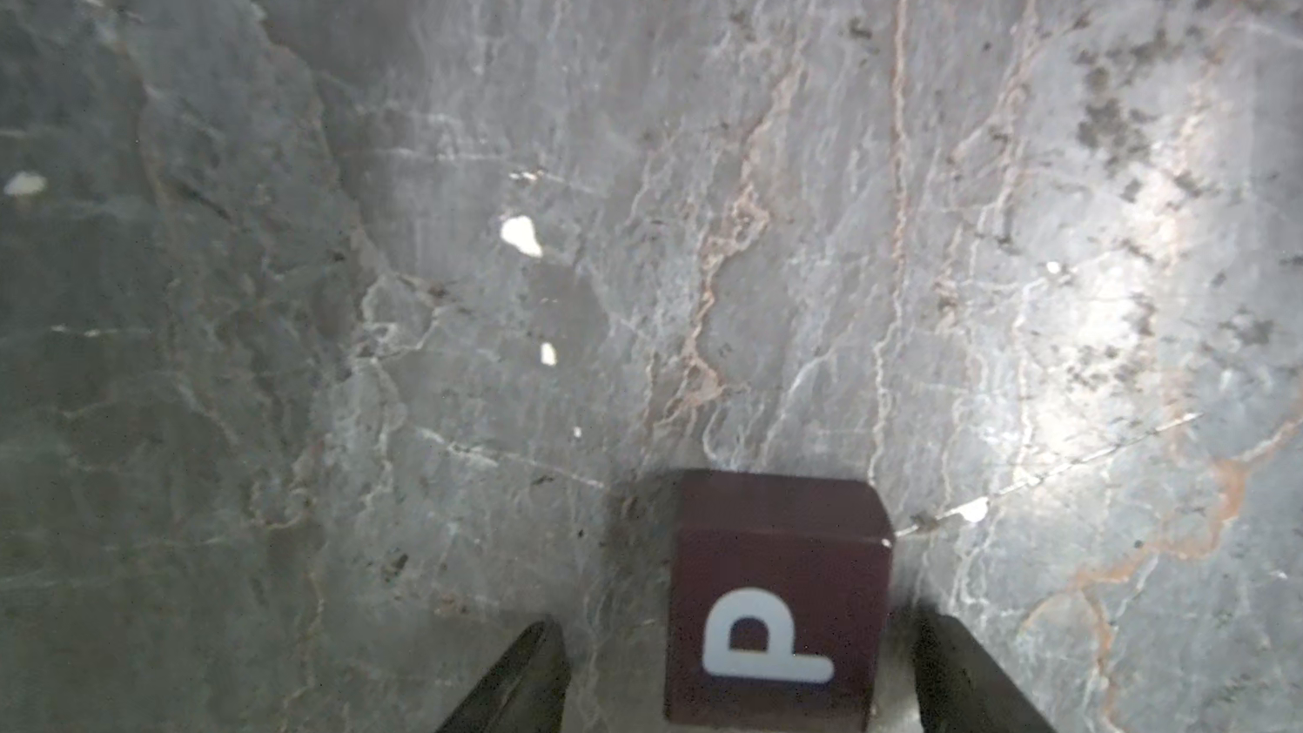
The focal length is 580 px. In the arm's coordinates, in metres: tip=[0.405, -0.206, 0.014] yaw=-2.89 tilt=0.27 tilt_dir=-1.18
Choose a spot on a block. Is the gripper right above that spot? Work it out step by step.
Block: at (782, 544)
Spot straight below the gripper: (738, 660)
Offset right in the picture: about 0.006 m
Offset up in the picture: about 0.027 m
Picture right, in the arm's axes = (cos(yaw), sin(yaw)) = (cos(-2.89), sin(-2.89)) = (-0.969, -0.249)
Picture up, in the arm's axes = (-sin(yaw), cos(yaw)) = (0.249, -0.969)
Move = offset right * picture right + offset up * picture up = 0.006 * (-0.969, -0.249) + 0.027 * (0.249, -0.969) = (0.001, -0.028) m
Target = tip + move = (0.405, -0.206) + (0.001, -0.028) = (0.406, -0.234) m
Distance to move = sqrt(0.001^2 + (-0.028)^2) = 0.028 m
Lined up (within 0.02 m)? 0.028 >= 0.02, so no
